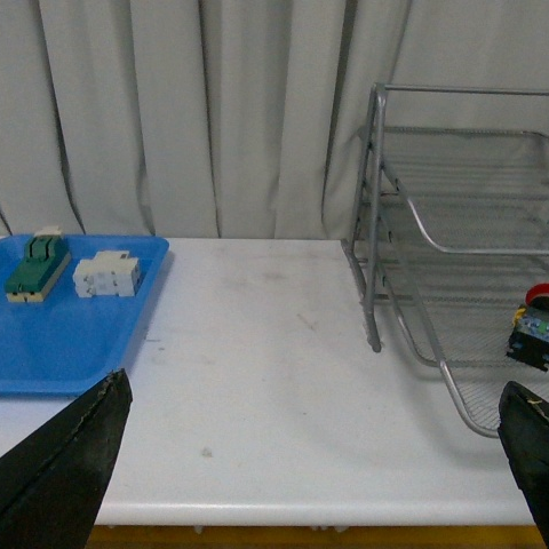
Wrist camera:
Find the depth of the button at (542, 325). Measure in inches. ~14.3 inches.
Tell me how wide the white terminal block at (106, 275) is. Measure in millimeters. ~85 millimeters.
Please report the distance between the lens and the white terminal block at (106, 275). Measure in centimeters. ~60.0 centimeters.
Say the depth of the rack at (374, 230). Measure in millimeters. ~538 millimeters.
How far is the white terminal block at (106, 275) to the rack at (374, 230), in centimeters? ~34.7 centimeters.
